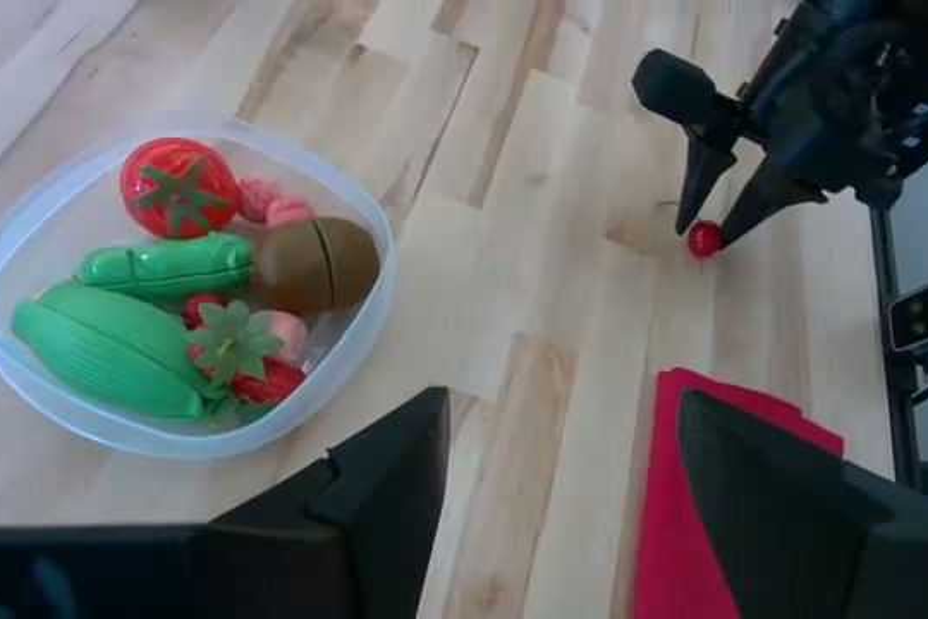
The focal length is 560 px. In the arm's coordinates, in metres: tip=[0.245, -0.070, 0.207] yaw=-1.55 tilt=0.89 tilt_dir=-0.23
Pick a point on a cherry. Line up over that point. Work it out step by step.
Cherry: pixel (703, 239)
Where the gripper would land: (413, 544)
Error right in the image ≈ 0.198 m
Error up in the image ≈ 0.221 m
Image right, in the arm's axes = (cos(yaw), sin(yaw)) = (cos(-1.55), sin(-1.55)) = (0.021, -1.000)
Image up, in the arm's axes = (-sin(yaw), cos(yaw)) = (1.000, 0.021)
Move = error right × image right + error up × image up = 0.198 × (0.021, -1.000) + 0.221 × (1.000, 0.021) = (0.225, -0.193) m
Goal = tip + move = (0.245, -0.070) + (0.225, -0.193) = (0.470, -0.263) m
Length of the move = √(0.225² + (-0.193)²) = 0.296 m
Lined up before moving (within 0.02 m)? 0.296 ≥ 0.02, so no
